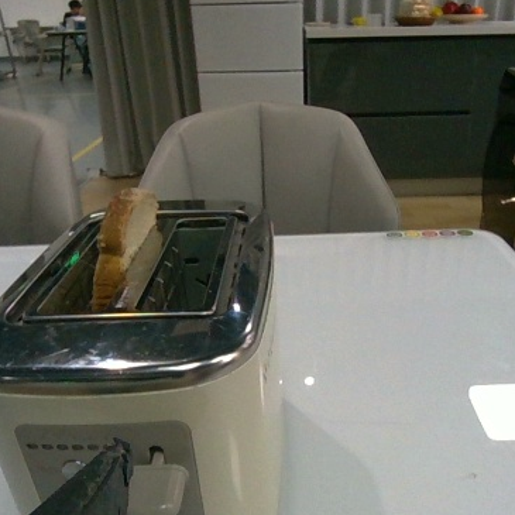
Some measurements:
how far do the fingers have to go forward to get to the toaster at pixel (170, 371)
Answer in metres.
0.132 m
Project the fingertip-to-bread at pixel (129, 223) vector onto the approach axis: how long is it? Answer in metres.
0.246 m
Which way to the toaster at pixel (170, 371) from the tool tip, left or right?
left
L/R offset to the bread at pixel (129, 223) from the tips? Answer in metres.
0.108 m left
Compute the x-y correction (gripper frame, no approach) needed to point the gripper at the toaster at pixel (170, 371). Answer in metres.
0.064 m left, 0.077 m down
